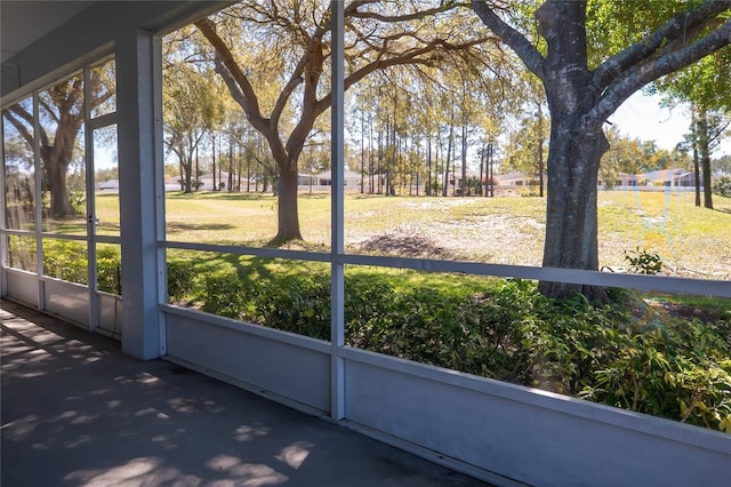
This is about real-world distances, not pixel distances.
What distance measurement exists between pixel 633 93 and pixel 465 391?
166 cm

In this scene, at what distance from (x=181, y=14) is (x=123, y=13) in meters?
0.74

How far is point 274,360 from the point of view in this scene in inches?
132

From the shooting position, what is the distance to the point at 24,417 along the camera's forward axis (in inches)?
119

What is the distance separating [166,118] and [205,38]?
88cm

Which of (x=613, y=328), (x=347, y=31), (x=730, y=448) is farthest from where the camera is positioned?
(x=347, y=31)

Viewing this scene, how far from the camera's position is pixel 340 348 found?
9.65 feet

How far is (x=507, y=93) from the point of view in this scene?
311cm

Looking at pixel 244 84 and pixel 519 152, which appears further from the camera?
pixel 244 84

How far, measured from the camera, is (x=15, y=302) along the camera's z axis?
269 inches

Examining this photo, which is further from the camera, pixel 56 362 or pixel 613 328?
pixel 56 362

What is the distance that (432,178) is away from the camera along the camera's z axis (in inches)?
133

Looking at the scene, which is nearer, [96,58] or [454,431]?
[454,431]

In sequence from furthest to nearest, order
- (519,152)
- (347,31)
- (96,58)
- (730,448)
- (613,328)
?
(96,58) → (347,31) → (519,152) → (613,328) → (730,448)

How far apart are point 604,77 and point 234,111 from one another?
3096 millimetres

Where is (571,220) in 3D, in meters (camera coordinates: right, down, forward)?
(1.13, -0.13, 2.72)

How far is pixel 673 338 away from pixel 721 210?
62 cm

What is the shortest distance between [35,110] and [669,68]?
692 cm

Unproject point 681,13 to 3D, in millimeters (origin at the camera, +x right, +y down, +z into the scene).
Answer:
(1485, -1082, 2326)

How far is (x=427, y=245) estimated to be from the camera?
3.41m

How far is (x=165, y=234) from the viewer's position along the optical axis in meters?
4.27

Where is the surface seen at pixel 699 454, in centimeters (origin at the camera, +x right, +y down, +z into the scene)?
(123, 78, 182)

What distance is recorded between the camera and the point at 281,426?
291cm
